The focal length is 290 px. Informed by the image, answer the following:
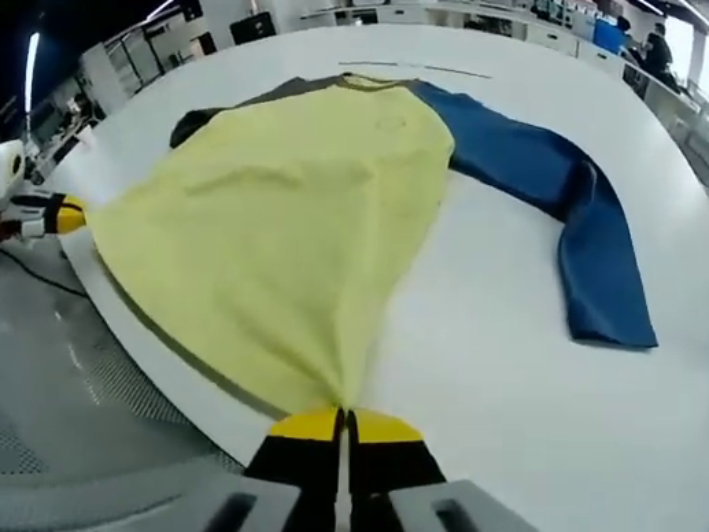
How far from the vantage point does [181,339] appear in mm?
166

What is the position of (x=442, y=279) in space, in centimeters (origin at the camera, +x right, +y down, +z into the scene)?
(5.4, 0.8, 17.3)

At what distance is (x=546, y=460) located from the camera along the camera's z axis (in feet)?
0.328

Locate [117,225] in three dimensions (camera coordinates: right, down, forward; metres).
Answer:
(-0.272, -0.050, 0.249)

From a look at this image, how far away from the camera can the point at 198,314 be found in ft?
0.566

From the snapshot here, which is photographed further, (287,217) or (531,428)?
(287,217)

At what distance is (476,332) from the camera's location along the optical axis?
0.493 ft

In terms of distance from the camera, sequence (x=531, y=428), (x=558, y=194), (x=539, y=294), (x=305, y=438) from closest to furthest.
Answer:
(x=305, y=438) < (x=531, y=428) < (x=539, y=294) < (x=558, y=194)

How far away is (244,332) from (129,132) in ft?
2.556

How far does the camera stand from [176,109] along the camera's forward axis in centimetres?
52.5

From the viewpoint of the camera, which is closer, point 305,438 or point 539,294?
point 305,438

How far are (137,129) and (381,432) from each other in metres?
0.827

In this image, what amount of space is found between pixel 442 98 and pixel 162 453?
1.482ft

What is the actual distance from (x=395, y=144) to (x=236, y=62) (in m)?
0.829

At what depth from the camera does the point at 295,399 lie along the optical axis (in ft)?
0.442

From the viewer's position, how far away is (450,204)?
0.681 ft

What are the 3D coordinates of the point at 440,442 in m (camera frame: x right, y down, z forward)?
(0.044, 0.086, 0.119)

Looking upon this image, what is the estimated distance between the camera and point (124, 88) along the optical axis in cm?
359.0

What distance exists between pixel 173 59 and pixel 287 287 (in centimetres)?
663.4

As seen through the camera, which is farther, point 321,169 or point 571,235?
point 321,169

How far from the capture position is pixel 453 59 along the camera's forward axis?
435mm

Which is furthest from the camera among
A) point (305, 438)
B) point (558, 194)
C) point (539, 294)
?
point (558, 194)

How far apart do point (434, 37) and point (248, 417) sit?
86.4 cm
